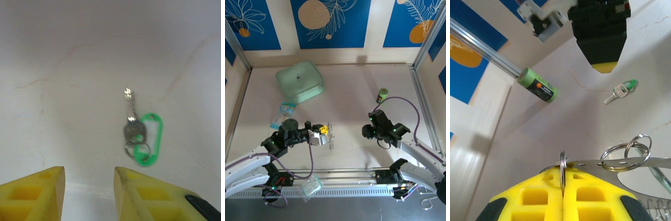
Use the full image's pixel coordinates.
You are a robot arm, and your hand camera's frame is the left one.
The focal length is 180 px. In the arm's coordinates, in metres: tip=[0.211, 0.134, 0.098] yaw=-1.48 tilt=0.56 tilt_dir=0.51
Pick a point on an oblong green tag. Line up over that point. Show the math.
Oblong green tag: pixel (146, 159)
Where the gripper would land: (111, 148)
Error right in the picture ≈ 0.032 m
Error up in the picture ≈ -0.008 m
Picture right, in the arm's axes = (cos(yaw), sin(yaw)) = (cos(-1.48), sin(-1.48)) = (0.091, -0.996)
Picture up, in the arm's axes = (-sin(yaw), cos(yaw)) = (0.996, 0.091)
Move = error right × picture right + error up × picture up = 0.032 × (0.091, -0.996) + (-0.008) × (0.996, 0.091) = (-0.005, -0.033) m
New position = tip + move = (0.211, 0.134) + (-0.005, -0.033) = (0.206, 0.101) m
Distance to move = √((-0.005)² + (-0.033)²) = 0.033 m
Lined up before moving (within 0.02 m)? 0.033 ≥ 0.02, so no
